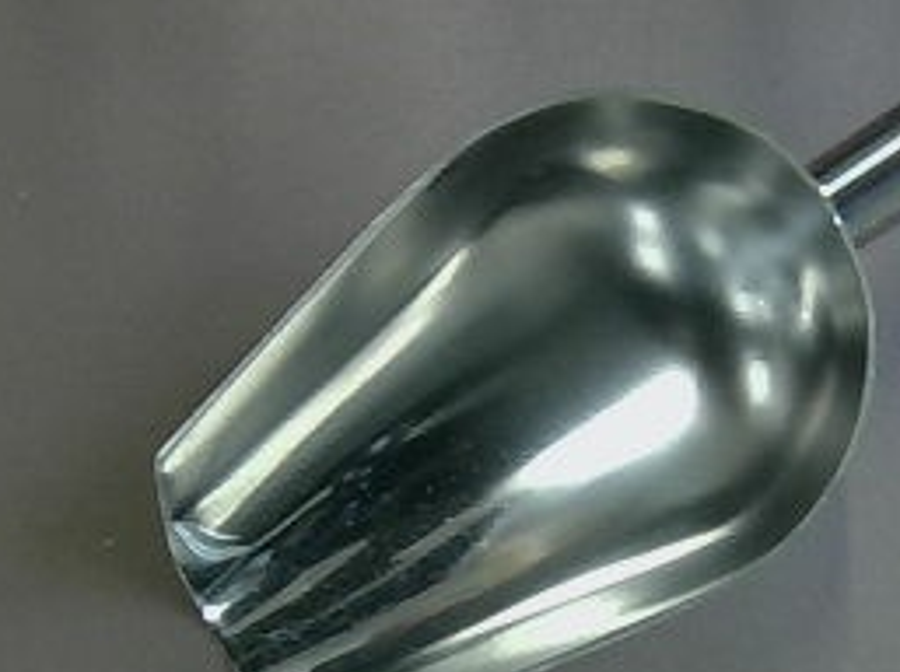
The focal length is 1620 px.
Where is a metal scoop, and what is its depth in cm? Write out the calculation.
Position in the image: (530, 414)
Edge pixels: (636, 99), (852, 439)
Size in pixels = sqrt((852 - 636)**2 + (439 - 99)**2) = 403 px
Actual size ~ 7.5 cm
Depth = focal length * actual size / size in pixels = 1620 * 7.5 / 403 = 30.1 cm
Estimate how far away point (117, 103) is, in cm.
34.9
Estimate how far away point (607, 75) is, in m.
0.35
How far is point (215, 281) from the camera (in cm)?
34.6
